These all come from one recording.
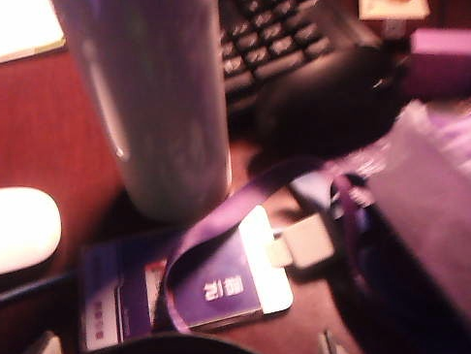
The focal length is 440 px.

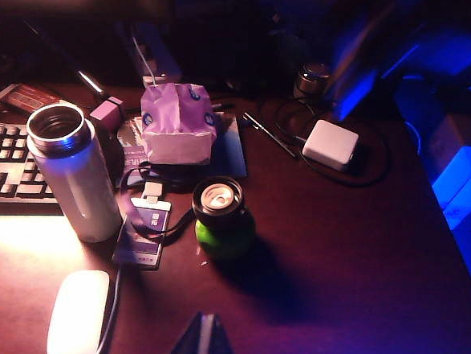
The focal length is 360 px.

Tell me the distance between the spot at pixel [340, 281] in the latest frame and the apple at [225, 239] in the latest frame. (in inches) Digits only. 6.9
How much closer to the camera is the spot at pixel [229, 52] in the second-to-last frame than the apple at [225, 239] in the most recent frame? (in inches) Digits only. 5.2
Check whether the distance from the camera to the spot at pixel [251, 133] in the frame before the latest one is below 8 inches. no
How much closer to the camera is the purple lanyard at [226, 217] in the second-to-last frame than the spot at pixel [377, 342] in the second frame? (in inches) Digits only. 8.0
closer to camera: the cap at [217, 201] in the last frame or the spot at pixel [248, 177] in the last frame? cap at [217, 201] in the last frame
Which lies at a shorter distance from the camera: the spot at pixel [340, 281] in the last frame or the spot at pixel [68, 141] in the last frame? spot at pixel [68, 141] in the last frame
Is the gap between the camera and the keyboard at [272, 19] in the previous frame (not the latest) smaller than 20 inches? yes
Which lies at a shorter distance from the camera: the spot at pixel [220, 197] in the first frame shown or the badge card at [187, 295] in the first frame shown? badge card at [187, 295] in the first frame shown
